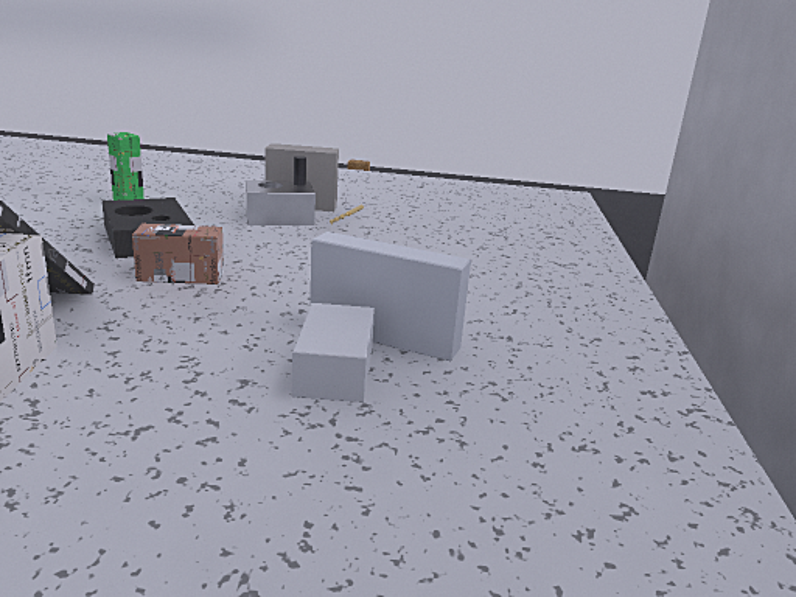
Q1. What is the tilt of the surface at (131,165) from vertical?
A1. 0 degrees.

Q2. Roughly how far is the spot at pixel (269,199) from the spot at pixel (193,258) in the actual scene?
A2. 0.156 m.

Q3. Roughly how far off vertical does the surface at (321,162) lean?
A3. 0 degrees.

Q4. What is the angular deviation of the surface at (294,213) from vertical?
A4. 0 degrees.

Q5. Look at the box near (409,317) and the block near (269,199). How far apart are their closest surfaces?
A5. 0.205 m.

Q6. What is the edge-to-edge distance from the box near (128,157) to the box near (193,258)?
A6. 0.172 m.

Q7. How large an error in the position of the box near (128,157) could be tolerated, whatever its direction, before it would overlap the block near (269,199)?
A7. 0.098 m.

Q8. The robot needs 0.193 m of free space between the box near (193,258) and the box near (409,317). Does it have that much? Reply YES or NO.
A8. NO.

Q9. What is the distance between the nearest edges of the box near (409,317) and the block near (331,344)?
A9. 0.006 m.

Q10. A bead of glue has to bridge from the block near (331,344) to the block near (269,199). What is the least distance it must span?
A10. 0.243 m.

